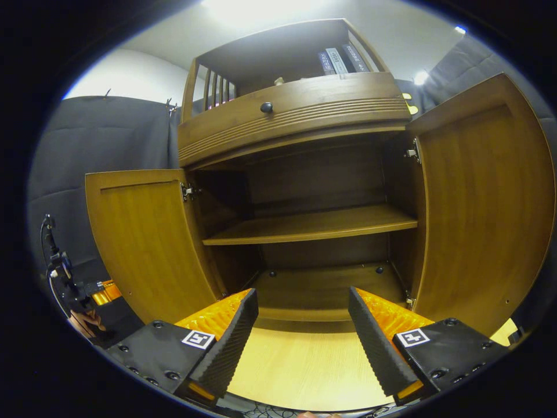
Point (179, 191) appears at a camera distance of 420 millimeters.
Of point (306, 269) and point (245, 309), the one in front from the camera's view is point (245, 309).
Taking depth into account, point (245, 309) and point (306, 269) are 753 millimeters apart.
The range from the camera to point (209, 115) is 366 millimeters.
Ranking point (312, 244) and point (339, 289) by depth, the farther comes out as point (312, 244).
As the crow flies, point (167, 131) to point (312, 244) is 1253 millimeters.
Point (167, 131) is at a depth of 1028 millimeters.
